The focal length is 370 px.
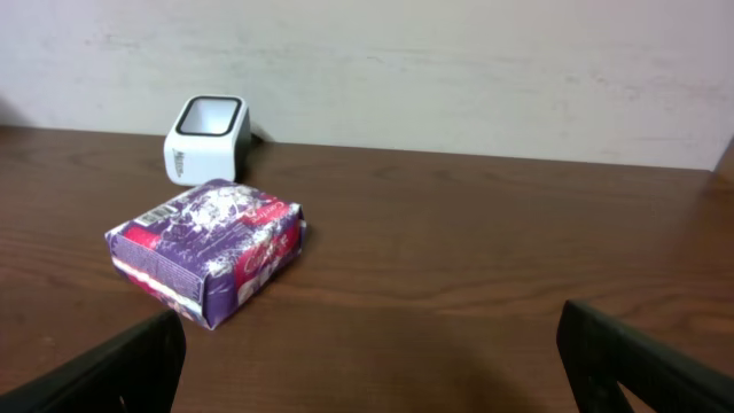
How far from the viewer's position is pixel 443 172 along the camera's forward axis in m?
0.546

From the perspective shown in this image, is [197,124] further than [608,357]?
Yes

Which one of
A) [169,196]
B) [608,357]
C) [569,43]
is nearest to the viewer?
[608,357]

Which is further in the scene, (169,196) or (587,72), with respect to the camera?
(587,72)

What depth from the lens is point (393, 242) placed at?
1.299 ft

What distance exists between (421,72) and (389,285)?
13.50 inches

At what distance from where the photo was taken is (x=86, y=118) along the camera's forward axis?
61.1 centimetres

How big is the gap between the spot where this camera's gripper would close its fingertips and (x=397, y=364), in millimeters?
195

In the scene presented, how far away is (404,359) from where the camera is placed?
0.901 feet

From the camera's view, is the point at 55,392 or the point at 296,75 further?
the point at 296,75

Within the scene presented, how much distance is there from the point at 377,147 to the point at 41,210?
0.444m

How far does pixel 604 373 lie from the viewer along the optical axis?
8.0 centimetres

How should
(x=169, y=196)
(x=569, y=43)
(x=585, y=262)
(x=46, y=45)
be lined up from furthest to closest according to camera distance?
(x=46, y=45)
(x=569, y=43)
(x=169, y=196)
(x=585, y=262)

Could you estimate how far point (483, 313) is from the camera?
1.040 ft

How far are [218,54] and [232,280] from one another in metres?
0.404

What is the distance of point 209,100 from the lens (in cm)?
50.7

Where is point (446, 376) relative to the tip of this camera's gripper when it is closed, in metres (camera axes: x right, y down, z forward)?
(0.059, 0.088, 0.170)

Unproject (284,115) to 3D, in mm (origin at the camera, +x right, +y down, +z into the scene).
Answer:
(-125, -142, 591)

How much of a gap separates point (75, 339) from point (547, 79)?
2.041ft

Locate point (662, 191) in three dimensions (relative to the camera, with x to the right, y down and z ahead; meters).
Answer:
(0.429, -0.020, 0.529)

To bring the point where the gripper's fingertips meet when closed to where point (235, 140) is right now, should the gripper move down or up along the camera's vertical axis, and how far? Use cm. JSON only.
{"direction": "up", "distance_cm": 11.5}

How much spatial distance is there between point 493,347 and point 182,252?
0.817 feet

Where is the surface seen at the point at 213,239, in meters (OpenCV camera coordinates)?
(-0.119, 0.027, 0.295)

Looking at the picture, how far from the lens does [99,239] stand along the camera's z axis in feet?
1.238

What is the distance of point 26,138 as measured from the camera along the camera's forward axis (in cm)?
58.2

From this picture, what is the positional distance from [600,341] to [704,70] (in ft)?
2.158

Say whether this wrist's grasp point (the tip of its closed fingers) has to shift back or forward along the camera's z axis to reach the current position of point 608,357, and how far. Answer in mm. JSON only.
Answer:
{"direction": "back", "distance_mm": 17}
